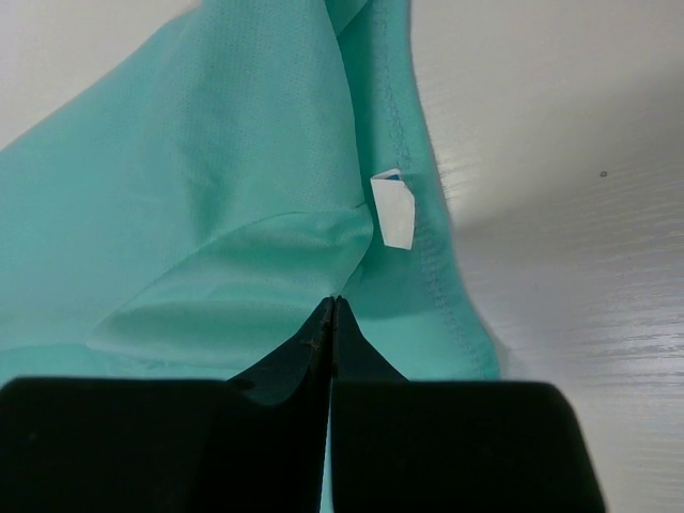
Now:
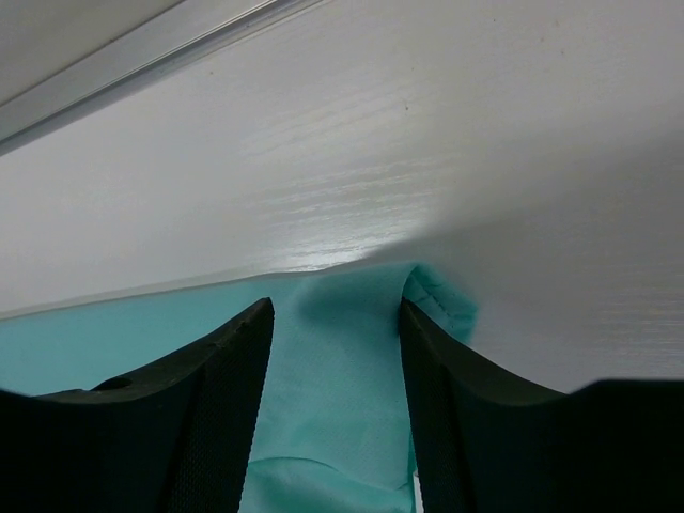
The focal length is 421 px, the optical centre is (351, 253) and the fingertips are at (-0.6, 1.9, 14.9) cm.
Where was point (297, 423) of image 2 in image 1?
[246, 190]
